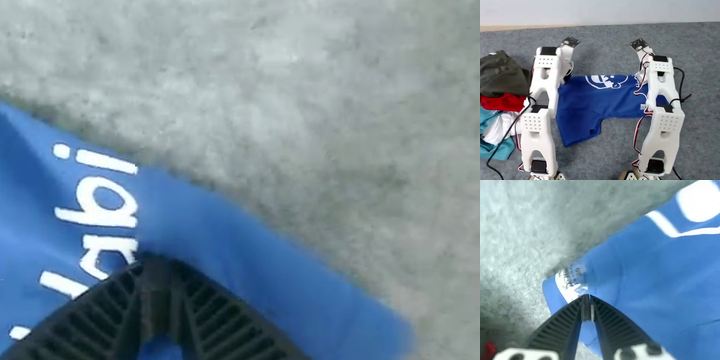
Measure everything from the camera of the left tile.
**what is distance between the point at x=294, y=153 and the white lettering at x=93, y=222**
5.0 centimeters.

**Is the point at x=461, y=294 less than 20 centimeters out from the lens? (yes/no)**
Yes.

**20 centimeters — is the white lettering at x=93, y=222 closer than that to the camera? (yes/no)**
Yes.

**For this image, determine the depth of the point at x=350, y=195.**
13.3 centimeters.

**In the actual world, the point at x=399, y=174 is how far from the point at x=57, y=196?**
8.2 centimeters.

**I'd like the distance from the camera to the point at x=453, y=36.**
12.9 centimeters.

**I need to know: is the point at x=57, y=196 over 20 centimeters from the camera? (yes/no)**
No.

